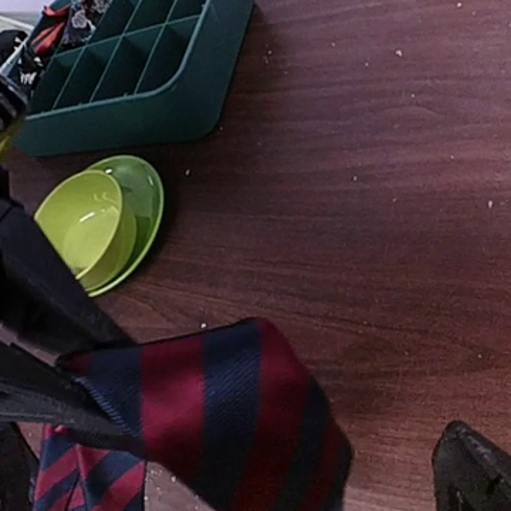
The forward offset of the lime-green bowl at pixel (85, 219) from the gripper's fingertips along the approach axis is 345 mm.
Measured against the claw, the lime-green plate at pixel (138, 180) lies left.
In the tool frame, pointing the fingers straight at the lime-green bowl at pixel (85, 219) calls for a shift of 132 mm to the left and 109 mm down.
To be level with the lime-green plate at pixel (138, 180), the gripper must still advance 362 mm.
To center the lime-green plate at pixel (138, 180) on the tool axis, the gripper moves 81 mm to the left and 76 mm down.
